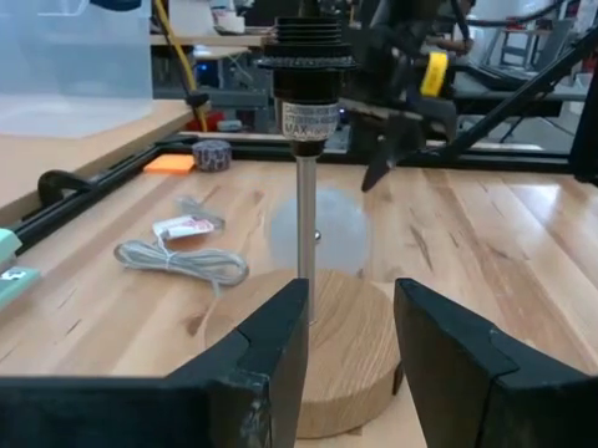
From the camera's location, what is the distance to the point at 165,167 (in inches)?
26.29

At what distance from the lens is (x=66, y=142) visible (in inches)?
30.56

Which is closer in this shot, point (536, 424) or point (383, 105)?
point (536, 424)

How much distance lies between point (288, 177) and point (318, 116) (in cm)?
43.8

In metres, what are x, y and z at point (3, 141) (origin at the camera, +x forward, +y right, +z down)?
(0.782, -0.555, -0.156)

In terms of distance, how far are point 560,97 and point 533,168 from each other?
1.644 ft

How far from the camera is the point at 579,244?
0.444 meters

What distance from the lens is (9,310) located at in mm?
352

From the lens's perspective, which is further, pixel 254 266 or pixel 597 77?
pixel 597 77

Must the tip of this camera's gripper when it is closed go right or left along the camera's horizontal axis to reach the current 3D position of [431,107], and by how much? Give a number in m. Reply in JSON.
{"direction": "right", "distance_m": 0.101}

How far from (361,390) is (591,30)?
64.3cm

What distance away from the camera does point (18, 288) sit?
14.51 inches

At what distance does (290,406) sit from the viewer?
0.079 metres

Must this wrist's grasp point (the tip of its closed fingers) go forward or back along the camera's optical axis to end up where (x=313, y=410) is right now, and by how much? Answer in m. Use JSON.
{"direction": "forward", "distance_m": 0.120}

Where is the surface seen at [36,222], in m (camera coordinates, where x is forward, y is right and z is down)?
(0.469, -0.297, -0.002)

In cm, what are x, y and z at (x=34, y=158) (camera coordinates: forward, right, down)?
(69.0, -44.0, -10.9)

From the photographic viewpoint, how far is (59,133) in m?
0.802

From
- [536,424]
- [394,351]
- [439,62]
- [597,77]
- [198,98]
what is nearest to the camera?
[536,424]

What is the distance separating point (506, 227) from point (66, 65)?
78.1 cm

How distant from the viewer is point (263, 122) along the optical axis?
2.464 m

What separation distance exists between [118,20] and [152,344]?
727 mm

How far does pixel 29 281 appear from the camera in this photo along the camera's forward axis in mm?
379

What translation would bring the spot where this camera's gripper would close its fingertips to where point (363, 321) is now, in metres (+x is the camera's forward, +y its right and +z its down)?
(0.174, 0.030, 0.049)

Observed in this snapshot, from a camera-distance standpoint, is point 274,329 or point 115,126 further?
point 115,126

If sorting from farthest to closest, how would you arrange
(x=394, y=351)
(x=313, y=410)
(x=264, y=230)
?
(x=264, y=230), (x=394, y=351), (x=313, y=410)

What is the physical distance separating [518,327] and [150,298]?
319 millimetres

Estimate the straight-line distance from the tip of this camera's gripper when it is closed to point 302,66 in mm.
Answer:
122
